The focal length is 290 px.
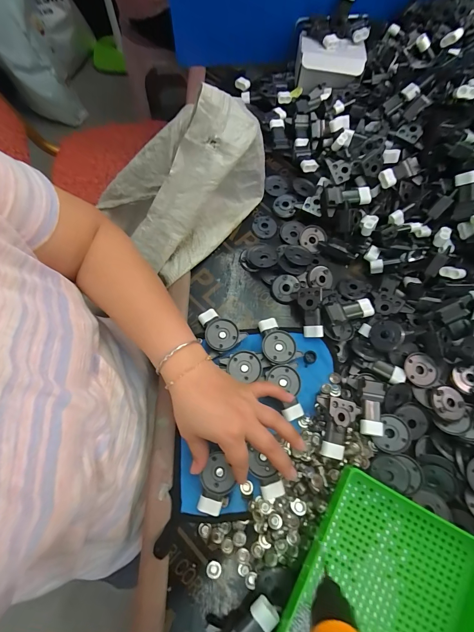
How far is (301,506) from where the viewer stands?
32.4cm

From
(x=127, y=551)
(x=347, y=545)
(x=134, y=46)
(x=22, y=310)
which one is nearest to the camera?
(x=22, y=310)

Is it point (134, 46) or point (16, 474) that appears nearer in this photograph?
point (16, 474)

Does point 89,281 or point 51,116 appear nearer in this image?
point 89,281

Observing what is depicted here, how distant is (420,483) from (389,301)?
0.217 metres

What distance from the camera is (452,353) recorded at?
38.2 cm

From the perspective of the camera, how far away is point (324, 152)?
19.24 inches

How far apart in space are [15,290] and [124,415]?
173mm

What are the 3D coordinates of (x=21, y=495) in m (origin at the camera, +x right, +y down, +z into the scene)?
(-0.150, 0.125, 0.204)

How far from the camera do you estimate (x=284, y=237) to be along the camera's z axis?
464 millimetres

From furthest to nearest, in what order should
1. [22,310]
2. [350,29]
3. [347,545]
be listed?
1. [350,29]
2. [347,545]
3. [22,310]

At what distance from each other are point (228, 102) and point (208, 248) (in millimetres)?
182

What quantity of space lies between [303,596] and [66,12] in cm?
219.1

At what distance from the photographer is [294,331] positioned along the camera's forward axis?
0.408 meters

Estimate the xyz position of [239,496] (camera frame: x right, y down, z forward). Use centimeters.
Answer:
(0.3, 20.3, 33.0)

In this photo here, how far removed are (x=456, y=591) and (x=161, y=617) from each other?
11.25 inches

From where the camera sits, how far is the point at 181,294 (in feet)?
1.384

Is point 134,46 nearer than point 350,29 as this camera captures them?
No

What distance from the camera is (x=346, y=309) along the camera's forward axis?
15.63 inches

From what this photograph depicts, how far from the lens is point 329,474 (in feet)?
1.120

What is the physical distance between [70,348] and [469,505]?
1.436 ft

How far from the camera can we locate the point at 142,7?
869 mm

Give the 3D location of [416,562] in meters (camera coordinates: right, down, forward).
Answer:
(0.179, 0.246, 0.293)
